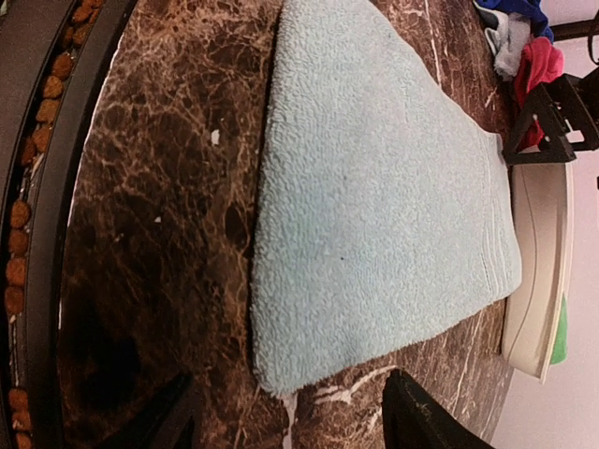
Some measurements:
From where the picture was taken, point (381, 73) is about 15 centimeters away.
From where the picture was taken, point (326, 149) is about 12 centimeters away.
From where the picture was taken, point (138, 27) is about 8 centimeters away.
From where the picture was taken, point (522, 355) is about 33 centimeters away.
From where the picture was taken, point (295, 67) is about 11 centimeters away.
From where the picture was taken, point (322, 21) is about 12 centimeters away.
